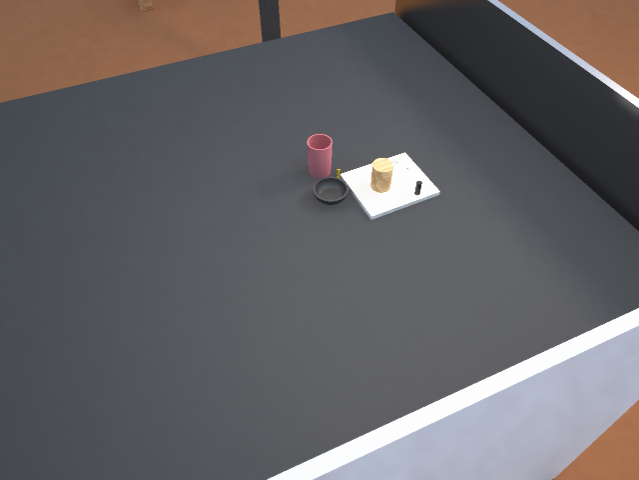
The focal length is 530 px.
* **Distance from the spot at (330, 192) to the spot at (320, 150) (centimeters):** 9 cm
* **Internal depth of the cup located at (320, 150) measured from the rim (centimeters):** 7 cm
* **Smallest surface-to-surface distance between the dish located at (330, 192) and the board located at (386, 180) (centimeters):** 1 cm
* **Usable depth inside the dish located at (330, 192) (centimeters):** 2 cm
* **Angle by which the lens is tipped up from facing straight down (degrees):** 40°
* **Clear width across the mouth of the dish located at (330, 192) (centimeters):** 6 cm
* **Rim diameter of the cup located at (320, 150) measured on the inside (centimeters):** 5 cm
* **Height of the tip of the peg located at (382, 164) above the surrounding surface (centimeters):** 6 cm
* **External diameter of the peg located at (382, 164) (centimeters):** 4 cm
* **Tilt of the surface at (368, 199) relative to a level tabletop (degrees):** 0°
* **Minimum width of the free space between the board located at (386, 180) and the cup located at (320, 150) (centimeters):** 2 cm
